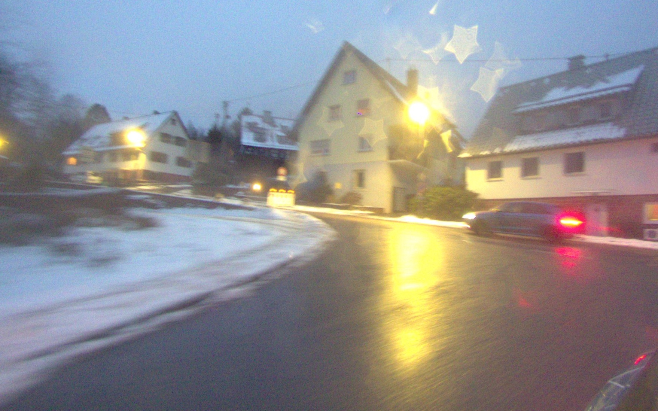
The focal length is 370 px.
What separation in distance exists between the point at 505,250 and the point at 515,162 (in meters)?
13.0

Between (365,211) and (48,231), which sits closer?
(48,231)

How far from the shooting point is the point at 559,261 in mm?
8428

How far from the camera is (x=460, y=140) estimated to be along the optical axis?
3697 cm

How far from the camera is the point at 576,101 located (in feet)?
62.9

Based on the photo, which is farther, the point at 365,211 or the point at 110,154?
the point at 110,154

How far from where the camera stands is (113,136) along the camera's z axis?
2086 inches

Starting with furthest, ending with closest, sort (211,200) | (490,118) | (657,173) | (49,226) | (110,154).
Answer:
(110,154), (490,118), (211,200), (657,173), (49,226)

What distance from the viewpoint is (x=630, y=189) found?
667 inches

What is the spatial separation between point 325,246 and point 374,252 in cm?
132

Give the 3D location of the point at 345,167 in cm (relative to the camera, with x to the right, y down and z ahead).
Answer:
(132, -297, 3012)

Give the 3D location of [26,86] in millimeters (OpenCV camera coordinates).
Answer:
(-6513, -2474, 7833)

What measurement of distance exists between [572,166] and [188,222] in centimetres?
1849

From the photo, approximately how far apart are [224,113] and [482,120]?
806 inches

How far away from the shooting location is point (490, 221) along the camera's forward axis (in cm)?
1430

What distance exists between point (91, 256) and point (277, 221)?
805 cm

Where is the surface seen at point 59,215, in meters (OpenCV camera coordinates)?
(-5.01, 0.17, 6.83)

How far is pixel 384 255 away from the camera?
853 cm

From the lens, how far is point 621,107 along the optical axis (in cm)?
1790

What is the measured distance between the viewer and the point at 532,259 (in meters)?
8.65

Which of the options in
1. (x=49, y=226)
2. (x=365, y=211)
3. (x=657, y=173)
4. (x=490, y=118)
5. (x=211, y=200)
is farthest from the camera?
(x=365, y=211)

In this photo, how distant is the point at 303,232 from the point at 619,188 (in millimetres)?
15715

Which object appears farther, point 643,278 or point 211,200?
point 211,200
